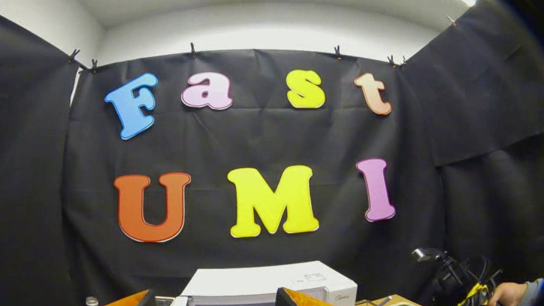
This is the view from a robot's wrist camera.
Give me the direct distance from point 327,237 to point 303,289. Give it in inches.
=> roughly 18.9in
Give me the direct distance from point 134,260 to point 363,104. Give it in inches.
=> roughly 52.5in
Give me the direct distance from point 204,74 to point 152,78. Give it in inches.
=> roughly 10.0in
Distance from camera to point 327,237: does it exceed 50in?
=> no
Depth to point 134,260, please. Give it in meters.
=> roughly 0.716m
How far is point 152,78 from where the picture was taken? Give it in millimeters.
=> roughly 1028mm
